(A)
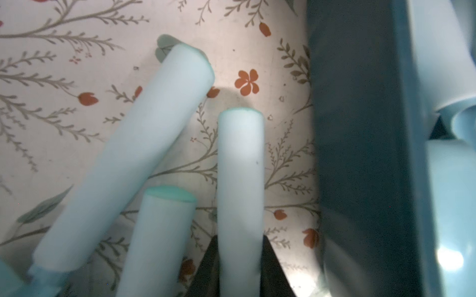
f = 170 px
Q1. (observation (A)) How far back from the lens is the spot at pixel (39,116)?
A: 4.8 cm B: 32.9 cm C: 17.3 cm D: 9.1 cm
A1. D

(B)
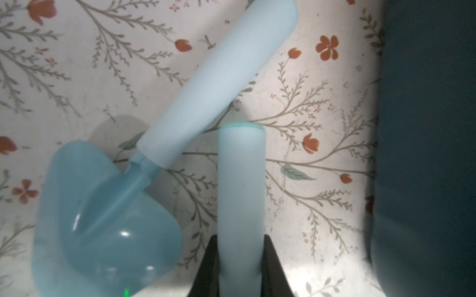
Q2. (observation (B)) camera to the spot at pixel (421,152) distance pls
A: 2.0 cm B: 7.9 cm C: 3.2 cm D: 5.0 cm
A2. B

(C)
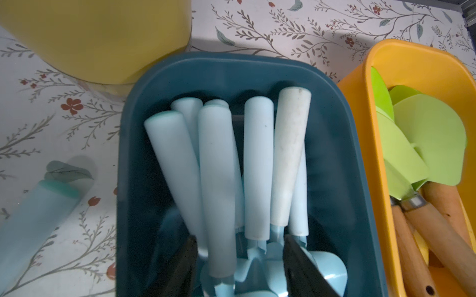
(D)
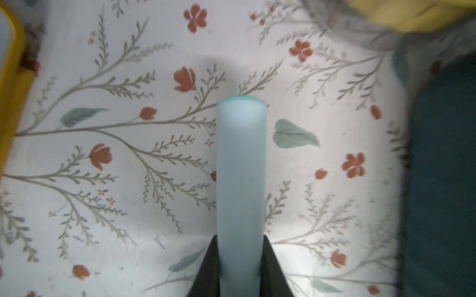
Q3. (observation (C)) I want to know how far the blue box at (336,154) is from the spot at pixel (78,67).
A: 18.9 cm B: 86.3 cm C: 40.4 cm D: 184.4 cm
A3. A

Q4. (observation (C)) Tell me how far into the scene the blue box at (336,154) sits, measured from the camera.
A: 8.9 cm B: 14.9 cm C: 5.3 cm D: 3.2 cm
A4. B

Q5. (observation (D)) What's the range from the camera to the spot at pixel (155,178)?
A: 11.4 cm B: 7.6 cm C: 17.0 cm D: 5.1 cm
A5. A

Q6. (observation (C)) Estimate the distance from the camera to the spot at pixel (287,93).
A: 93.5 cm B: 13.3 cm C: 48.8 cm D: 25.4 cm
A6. B

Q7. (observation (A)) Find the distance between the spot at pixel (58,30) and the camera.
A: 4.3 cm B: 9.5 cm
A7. B

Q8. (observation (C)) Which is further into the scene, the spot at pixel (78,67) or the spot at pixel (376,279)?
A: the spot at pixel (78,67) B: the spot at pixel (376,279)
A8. B

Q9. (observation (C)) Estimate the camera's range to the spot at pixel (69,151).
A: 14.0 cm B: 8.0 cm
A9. A

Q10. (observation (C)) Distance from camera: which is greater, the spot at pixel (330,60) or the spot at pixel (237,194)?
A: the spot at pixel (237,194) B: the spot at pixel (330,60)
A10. B

